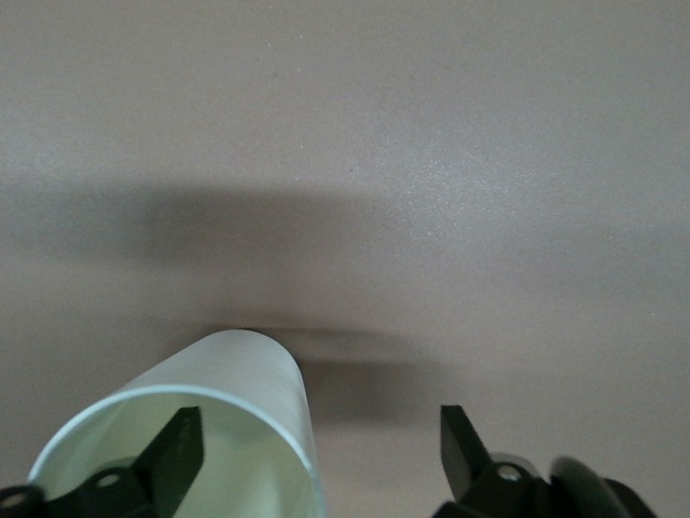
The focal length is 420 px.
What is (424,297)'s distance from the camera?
182mm

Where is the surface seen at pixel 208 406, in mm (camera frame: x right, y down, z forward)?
(-60, 63, 180)

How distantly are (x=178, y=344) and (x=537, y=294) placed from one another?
159 mm

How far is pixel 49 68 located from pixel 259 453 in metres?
0.18

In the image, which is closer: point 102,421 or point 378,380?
point 102,421

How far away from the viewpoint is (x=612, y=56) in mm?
173

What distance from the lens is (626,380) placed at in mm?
189

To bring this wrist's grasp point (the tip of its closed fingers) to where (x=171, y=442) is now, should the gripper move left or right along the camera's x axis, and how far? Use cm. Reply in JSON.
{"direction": "left", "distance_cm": 4.2}

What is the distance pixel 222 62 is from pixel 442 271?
12.6 cm

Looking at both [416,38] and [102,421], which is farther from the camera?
[416,38]

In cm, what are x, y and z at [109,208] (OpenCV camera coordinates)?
(-10.0, -2.2, 17.3)

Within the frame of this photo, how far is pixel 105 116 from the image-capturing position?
169mm

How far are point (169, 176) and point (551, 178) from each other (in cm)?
16.1

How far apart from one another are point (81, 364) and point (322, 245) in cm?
11.8

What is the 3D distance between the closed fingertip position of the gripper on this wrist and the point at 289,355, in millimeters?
28

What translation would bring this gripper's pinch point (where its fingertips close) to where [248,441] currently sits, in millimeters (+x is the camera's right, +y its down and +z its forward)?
(-31, 17, 12)

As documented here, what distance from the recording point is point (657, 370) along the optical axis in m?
0.19

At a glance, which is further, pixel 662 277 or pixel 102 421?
pixel 662 277

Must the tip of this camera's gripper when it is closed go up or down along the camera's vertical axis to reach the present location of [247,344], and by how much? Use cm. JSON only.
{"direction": "up", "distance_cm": 2.9}

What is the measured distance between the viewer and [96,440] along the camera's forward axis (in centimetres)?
12.7

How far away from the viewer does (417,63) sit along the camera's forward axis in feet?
0.56

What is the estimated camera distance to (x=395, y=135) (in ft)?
0.57

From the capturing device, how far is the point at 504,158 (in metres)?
0.18

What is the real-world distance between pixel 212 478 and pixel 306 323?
2.75 inches

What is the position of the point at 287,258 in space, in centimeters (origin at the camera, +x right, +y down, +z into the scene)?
(-2.6, -0.1, 17.8)
